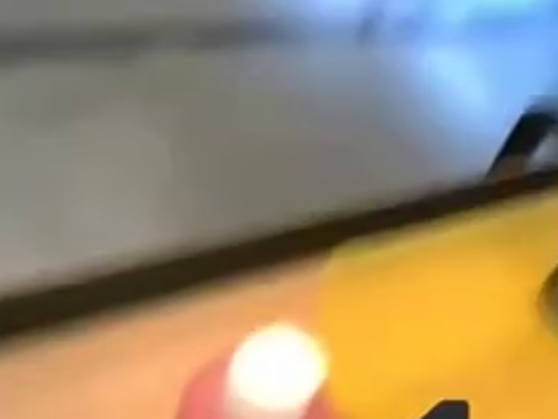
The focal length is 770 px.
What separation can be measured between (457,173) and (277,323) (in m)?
1.664

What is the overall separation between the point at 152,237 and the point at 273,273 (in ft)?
3.833

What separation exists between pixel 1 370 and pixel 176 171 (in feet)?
4.541

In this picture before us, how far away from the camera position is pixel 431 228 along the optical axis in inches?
21.28

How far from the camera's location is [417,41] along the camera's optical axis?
2.453 metres

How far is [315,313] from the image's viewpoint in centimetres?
46.5

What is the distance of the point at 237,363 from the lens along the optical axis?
0.780 ft

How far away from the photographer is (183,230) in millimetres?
1656

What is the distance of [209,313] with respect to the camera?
1.470 ft

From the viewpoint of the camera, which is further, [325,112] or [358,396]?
[325,112]

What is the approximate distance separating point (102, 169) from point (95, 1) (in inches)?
23.15

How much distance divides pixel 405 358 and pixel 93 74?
1.586 m

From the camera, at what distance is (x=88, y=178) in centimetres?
169.2

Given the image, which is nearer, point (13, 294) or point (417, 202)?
point (13, 294)

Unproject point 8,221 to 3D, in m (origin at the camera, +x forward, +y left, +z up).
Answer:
(1.570, 0.479, -0.030)

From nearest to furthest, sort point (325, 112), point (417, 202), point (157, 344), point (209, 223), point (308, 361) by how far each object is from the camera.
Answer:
point (308, 361), point (157, 344), point (417, 202), point (209, 223), point (325, 112)

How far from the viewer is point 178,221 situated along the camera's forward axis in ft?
5.488

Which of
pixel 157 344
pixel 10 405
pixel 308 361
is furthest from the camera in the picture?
pixel 157 344

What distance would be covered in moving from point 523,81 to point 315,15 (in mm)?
702

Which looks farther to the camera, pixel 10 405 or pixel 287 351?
pixel 10 405

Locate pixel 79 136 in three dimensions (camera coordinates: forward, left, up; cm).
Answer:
(177.0, 39.8, 14.4)

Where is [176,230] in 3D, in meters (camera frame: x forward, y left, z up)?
(1.650, 0.197, -0.048)

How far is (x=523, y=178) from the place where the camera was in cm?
59.4
